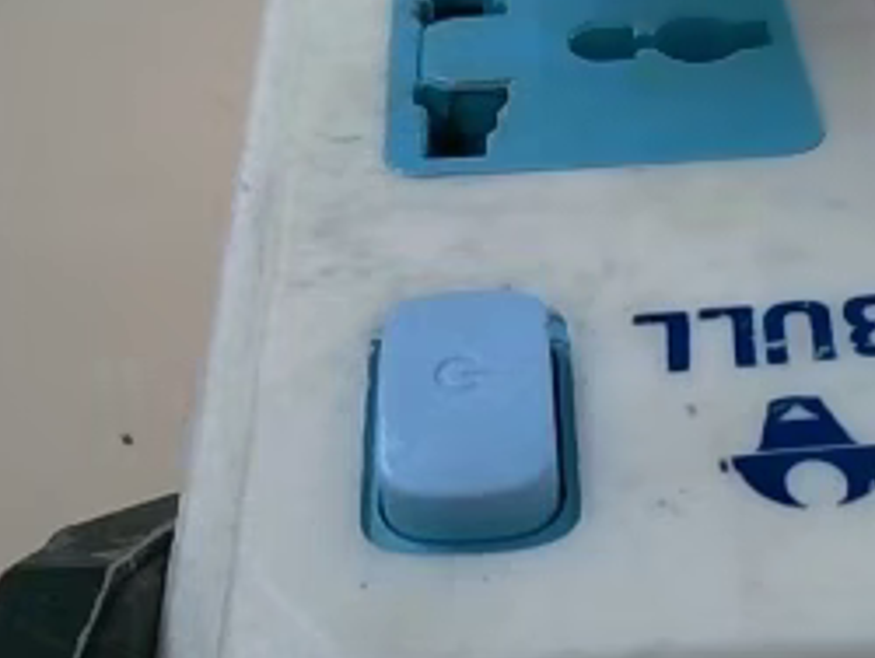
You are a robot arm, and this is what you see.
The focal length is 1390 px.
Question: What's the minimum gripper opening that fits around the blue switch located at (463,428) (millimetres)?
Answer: 11 mm

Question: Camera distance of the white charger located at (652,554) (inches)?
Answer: 3.0 in

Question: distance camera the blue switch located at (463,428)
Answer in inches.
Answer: 3.1 in

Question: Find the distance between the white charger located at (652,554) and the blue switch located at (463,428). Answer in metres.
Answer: 0.013 m

